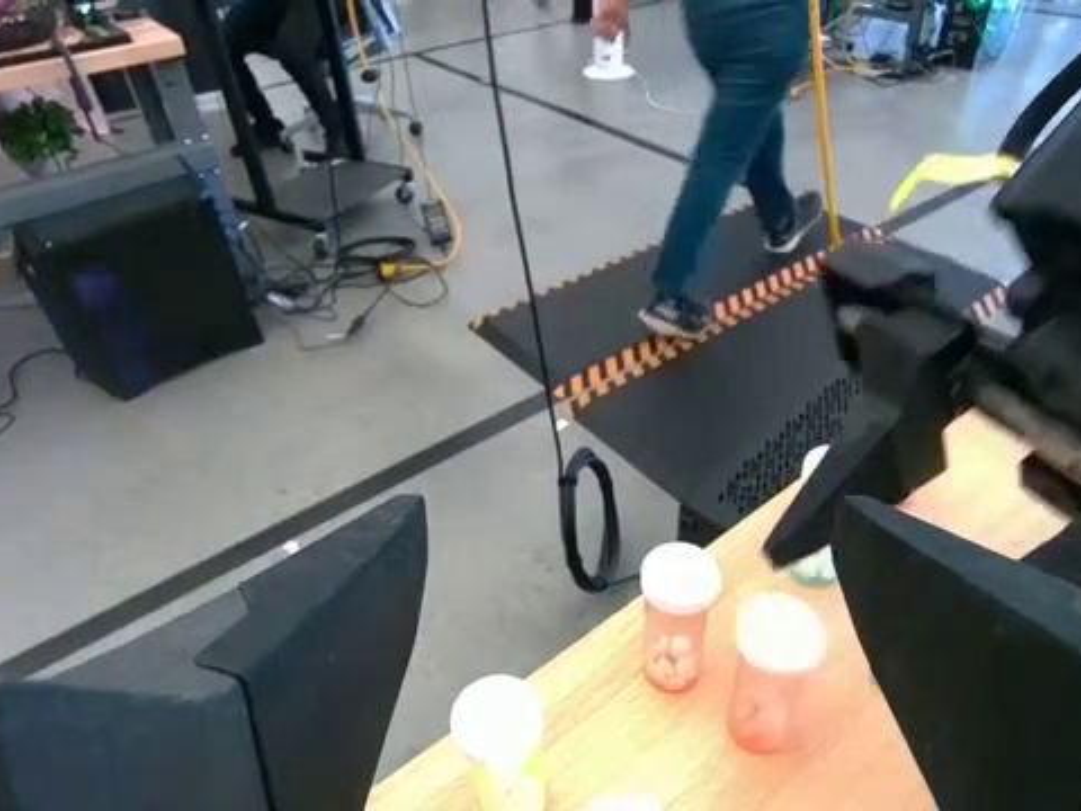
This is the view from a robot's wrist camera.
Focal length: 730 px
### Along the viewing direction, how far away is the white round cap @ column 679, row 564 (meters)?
~0.253 meters

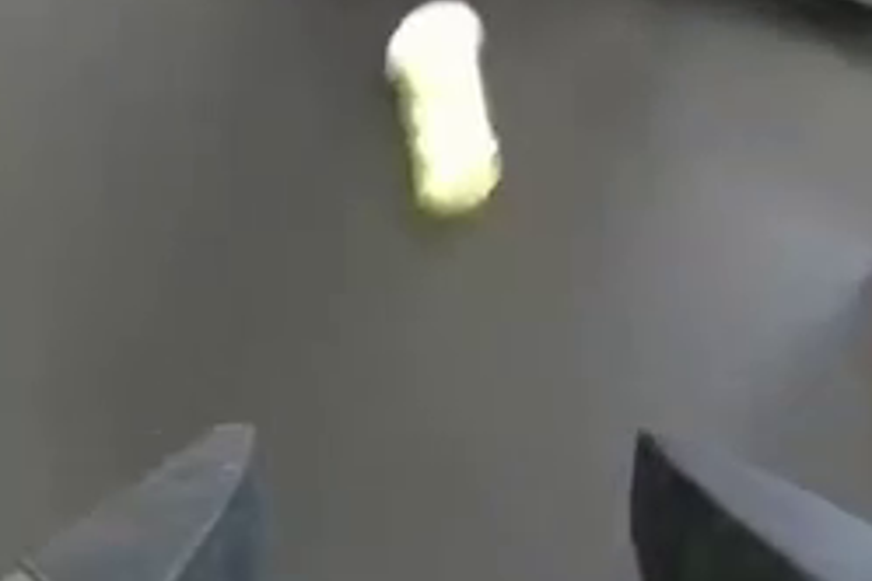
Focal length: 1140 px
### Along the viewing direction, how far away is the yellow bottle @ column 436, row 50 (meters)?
~0.354 meters

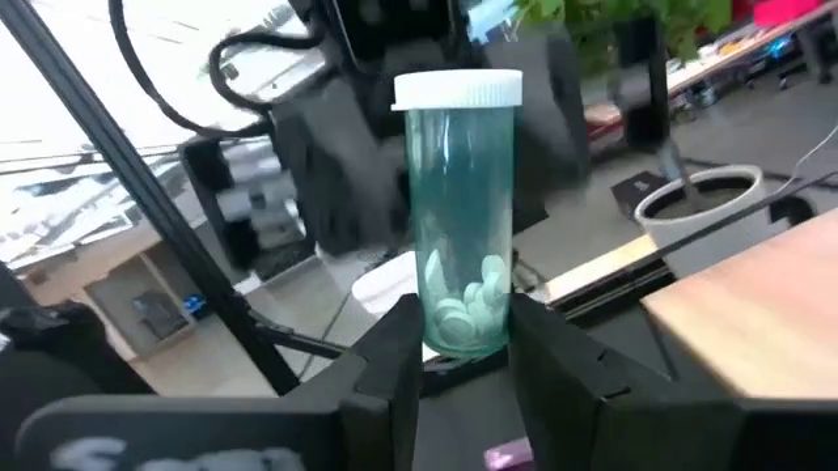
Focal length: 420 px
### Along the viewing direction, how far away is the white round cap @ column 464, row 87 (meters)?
~0.082 meters

